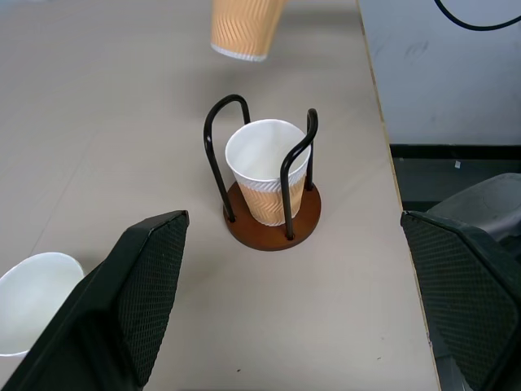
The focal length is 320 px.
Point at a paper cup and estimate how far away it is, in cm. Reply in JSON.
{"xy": [242, 24], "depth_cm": 27.1}
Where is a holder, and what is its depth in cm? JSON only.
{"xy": [256, 235], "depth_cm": 32.6}
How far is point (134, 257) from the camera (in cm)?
6.9
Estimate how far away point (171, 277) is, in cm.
8.8
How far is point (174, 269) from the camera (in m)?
0.092
